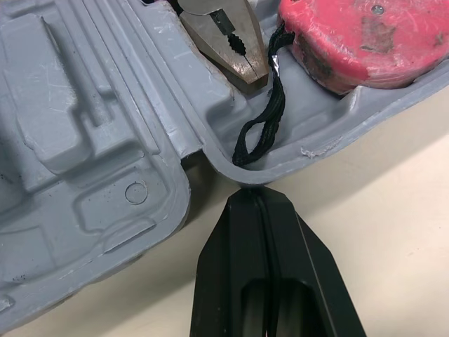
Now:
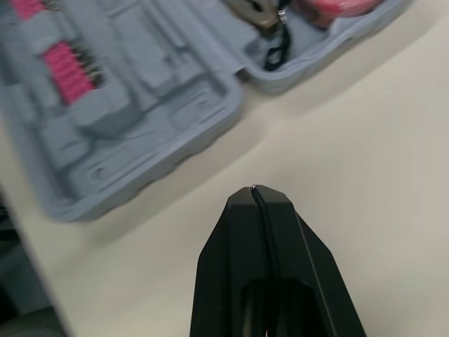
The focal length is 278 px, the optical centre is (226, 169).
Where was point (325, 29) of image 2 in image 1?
[340, 97]
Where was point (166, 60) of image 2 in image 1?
[76, 112]
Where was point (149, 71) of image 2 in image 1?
[43, 129]
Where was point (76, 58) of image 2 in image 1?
out of view
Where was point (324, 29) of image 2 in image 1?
[337, 96]
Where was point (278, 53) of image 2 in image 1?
[261, 127]
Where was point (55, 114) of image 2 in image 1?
out of view
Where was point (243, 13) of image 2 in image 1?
[213, 51]
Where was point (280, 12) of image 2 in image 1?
[271, 59]
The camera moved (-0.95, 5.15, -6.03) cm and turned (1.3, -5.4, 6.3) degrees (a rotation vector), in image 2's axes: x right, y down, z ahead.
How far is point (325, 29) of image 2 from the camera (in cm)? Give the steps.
In image 1: (340, 97)
Lens distortion: small
Corrected for the turn = (340, 97) rotated by (-1.3, 5.4, -6.3) degrees = (362, 87)
Disparity in y = 87 - 29 = 58 px
Pixels from centre = 87 - 169 = -82 px
Depth = (focal length * move down - pixels from centre * move ahead) / disparity = (278 * 5.15 - (-82) * (-6.03)) / 58 = (1431.7 - 494.46) / 58 = 937.24 / 58 = 16.2 cm
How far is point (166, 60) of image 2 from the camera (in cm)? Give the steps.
In image 1: (76, 112)
Lens distortion: small
Corrected for the turn = (76, 112) rotated by (-1.3, 5.4, -6.3) degrees = (104, 136)
Disparity in y = 136 - 60 = 76 px
Pixels from centre = 136 - 169 = -33 px
Depth = (focal length * move down - pixels from centre * move ahead) / disparity = (278 * 5.15 - (-33) * (-6.03)) / 76 = (1431.7 - 198.99) / 76 = 1232.71 / 76 = 16.2 cm
